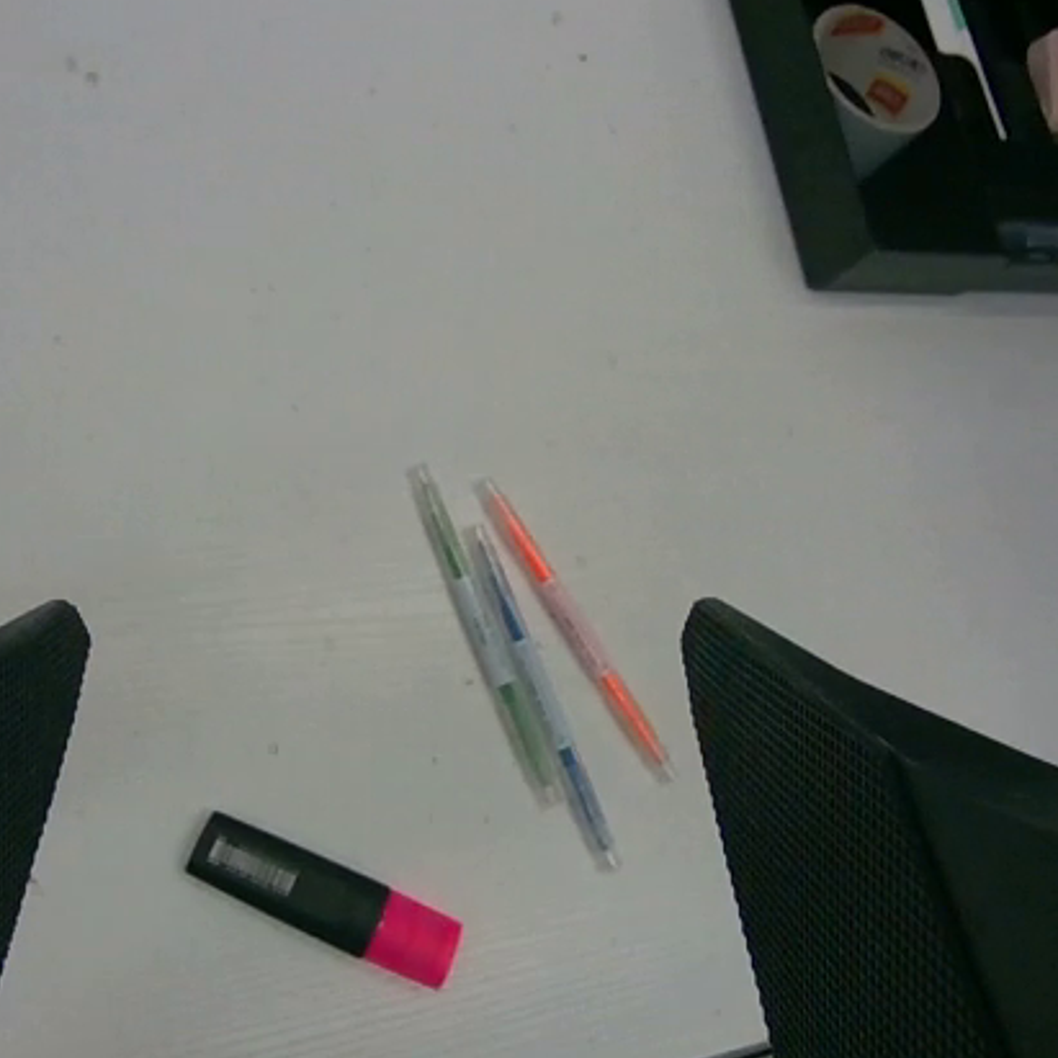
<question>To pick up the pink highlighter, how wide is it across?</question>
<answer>26mm</answer>
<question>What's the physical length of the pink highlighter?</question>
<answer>105mm</answer>
